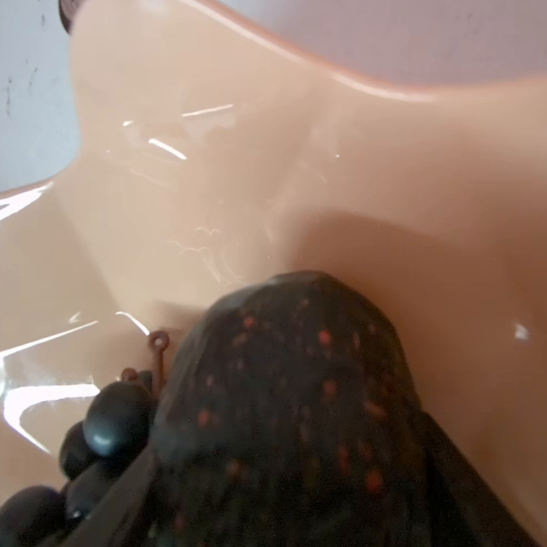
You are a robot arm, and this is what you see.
<question>What's the straight-line gap from fingertip to the dark avocado located at (x=294, y=380) (metres)? Answer in JSON.</question>
<answer>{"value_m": 0.038}</answer>
